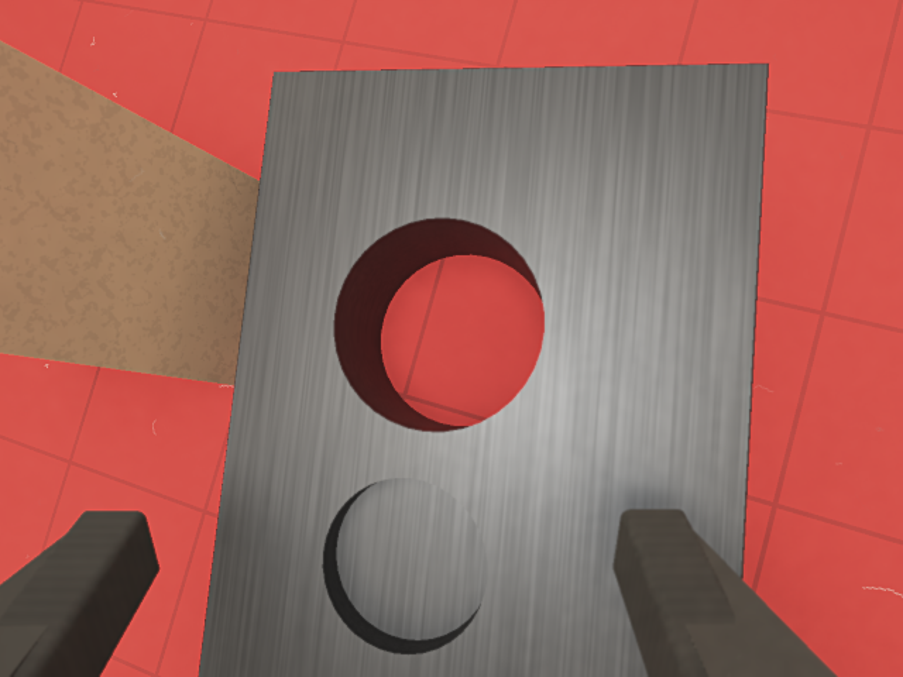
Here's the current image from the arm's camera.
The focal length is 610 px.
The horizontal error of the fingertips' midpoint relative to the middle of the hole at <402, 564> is 1 cm.
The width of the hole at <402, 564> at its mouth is 3 cm.
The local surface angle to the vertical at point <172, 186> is 17 degrees.
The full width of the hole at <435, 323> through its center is 4 cm.
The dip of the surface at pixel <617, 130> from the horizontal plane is 0 degrees.
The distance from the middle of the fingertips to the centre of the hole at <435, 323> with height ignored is 4 cm.
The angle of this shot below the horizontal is 77 degrees.
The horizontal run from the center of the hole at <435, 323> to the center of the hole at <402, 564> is 5 cm.
